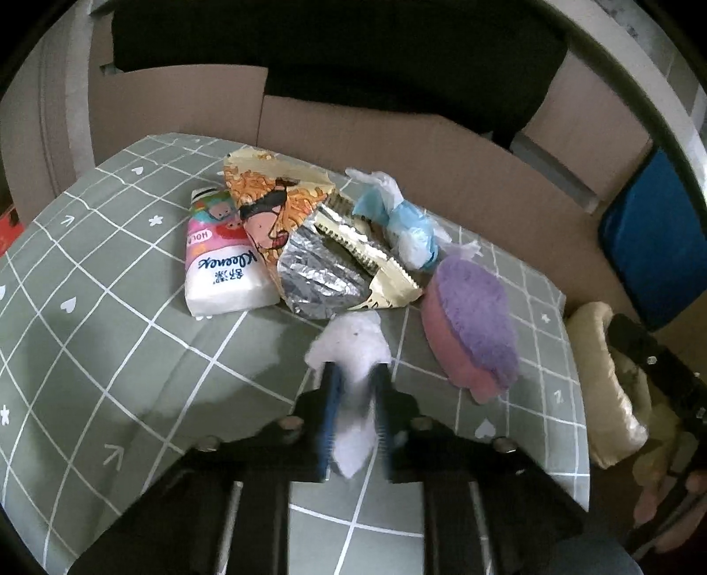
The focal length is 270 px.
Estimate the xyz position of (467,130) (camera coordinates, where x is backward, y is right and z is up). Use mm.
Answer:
(-227, 118, 177)

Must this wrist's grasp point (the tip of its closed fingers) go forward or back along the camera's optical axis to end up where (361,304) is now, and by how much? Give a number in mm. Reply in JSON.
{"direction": "forward", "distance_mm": 37}

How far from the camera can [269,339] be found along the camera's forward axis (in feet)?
0.469

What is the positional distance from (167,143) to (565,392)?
0.530 meters

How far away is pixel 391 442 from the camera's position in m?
0.072

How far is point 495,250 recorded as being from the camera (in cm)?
29.8

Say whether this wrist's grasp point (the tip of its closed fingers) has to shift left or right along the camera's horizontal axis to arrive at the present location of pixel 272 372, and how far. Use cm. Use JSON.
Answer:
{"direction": "left", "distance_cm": 4.2}

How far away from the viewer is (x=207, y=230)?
5.79 inches

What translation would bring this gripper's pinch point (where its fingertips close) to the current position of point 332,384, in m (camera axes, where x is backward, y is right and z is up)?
(0.029, -0.008, 0.002)

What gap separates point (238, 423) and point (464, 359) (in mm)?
126

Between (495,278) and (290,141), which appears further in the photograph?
(290,141)

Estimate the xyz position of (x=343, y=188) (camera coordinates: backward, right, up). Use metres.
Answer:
(-0.272, -0.011, 0.117)

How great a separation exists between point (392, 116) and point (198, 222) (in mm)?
220

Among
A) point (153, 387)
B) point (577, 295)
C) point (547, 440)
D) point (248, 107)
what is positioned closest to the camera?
point (153, 387)

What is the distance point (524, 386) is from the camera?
0.586 feet

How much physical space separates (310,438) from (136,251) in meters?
0.177

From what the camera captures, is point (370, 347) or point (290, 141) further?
point (290, 141)

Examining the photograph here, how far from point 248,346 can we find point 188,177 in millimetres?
198

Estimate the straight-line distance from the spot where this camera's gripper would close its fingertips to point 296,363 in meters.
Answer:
0.032

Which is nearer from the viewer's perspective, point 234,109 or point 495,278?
point 495,278

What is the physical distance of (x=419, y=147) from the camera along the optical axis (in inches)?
10.11

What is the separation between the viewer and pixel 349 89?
8.63 inches

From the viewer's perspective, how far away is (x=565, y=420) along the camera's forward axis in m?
0.167

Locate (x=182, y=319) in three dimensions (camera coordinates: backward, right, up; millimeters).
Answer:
(-130, -96, -11)

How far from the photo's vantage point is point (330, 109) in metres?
0.247

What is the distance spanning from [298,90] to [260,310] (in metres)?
0.250

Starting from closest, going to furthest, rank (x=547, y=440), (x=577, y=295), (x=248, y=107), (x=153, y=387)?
1. (x=153, y=387)
2. (x=547, y=440)
3. (x=248, y=107)
4. (x=577, y=295)
